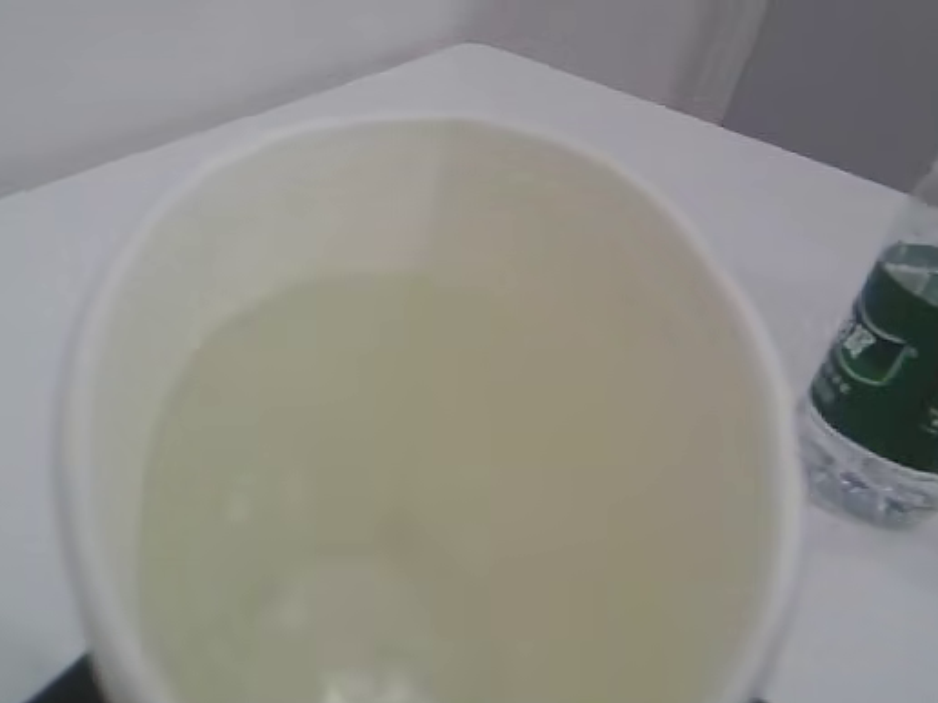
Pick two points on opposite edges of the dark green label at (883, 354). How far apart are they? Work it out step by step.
True span: about 6.1 cm
Edges: (883, 260), (883, 456)
Span in the image = 456 - 260 = 196 px
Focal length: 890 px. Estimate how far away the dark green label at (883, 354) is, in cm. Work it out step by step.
Depth = focal length * true span / span in the image = 890 * 6.1 / 196 = 27.7 cm
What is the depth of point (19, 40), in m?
0.351
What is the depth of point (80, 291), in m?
0.316
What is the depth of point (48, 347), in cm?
28.9
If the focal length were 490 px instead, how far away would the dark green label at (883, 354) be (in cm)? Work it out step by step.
Depth = focal length * true span / span in the image = 490 * 6.1 / 196 = 15.2 cm
